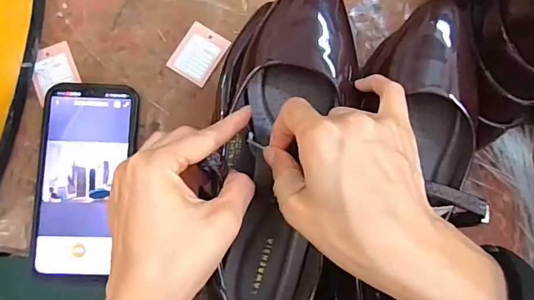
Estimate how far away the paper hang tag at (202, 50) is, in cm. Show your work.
Edge pixels: (213, 31), (183, 77)
Real size parallel to the image plane ≈ 5.1 cm
Apparent size = √((213 - 183)² + (77 - 31)²) = 55 px
Focal length ≈ 440 px
Depth = focal length × real size / apparent size = 440 × 5.1 / 55 = 40.8 cm
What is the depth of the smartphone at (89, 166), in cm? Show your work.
Edge pixels: (93, 84), (76, 276)
Real size parallel to the image plane ≈ 16.6 cm
Apparent size = √((93 - 76)² + (276 - 84)²) = 193 px
Depth = focal length × real size / apparent size = 440 × 16.6 / 193 = 37.8 cm
